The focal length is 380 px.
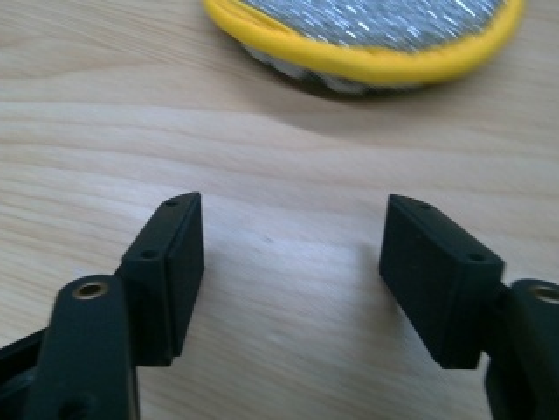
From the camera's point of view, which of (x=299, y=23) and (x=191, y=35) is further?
(x=191, y=35)

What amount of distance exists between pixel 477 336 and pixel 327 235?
0.168ft

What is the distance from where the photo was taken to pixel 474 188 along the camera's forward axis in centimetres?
12.5

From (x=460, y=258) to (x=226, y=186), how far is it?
0.243 feet

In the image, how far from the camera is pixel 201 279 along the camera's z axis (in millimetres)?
107

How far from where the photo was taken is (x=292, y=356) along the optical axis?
9.9 cm

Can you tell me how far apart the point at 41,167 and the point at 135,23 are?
76 mm

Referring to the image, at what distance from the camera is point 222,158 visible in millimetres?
126

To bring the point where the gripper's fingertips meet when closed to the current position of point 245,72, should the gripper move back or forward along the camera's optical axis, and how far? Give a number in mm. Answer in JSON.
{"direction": "forward", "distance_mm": 33}

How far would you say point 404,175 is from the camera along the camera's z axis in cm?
12.6

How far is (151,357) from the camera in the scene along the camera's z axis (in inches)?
2.75

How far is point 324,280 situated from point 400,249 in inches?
1.15

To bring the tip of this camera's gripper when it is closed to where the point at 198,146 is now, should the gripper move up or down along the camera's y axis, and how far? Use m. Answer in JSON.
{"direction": "up", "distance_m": 0.028}

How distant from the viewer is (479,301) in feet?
0.23

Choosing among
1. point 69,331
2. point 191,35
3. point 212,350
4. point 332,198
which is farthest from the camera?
point 191,35

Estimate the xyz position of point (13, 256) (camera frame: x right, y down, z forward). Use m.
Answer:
(-0.078, 0.014, 0.107)

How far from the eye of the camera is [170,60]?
0.15 meters

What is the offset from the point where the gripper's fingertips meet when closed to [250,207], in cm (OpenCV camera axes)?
(-1.2, -0.7, 0.6)

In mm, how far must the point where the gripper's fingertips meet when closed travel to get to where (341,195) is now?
22

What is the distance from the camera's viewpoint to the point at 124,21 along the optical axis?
15.7cm

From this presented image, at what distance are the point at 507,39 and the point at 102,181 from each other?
0.14 m

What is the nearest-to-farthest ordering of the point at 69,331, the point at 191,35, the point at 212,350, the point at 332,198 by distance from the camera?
the point at 69,331 → the point at 212,350 → the point at 332,198 → the point at 191,35

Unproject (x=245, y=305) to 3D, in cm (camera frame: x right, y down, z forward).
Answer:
(-0.9, 2.6, 10.4)

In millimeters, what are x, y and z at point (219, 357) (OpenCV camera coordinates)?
(-16, 38, 97)

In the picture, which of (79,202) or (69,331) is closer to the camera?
(69,331)

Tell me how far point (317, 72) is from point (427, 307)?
8.6 cm

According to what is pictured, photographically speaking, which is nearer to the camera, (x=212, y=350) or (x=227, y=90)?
(x=212, y=350)
